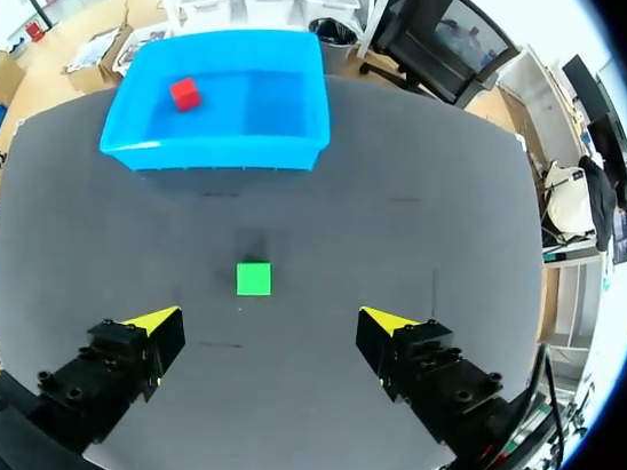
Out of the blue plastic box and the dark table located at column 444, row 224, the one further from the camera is the dark table.
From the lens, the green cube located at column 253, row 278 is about 8 in away.
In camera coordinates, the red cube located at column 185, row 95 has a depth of 9 in.
